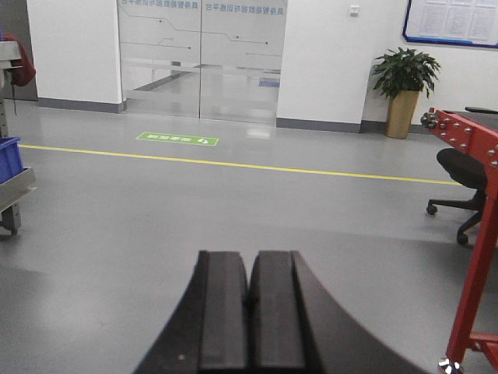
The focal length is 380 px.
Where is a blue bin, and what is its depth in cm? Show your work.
Location: (11, 163)
Endpoints: (11, 137), (11, 178)
Size in the image = 178 - 137 = 41 px
Physical size ≈ 17.0 cm
Depth = focal length · physical size / size in the image = 380 · 17.0 / 41 = 157.6 cm
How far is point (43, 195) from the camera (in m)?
2.315
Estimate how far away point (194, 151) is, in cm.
332.9
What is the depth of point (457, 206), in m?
2.377
